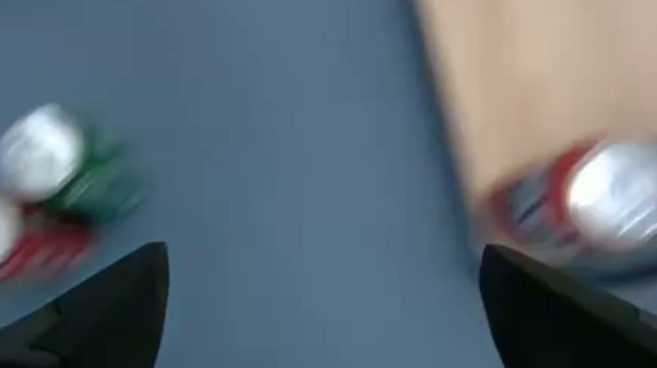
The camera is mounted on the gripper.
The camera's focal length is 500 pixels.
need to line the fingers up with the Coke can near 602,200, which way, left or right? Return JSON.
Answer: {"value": "right"}
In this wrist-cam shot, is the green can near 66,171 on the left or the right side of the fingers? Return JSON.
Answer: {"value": "left"}
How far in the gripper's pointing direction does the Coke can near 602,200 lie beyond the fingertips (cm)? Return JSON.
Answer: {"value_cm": 14.2}
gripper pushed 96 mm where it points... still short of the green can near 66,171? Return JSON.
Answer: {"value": true}
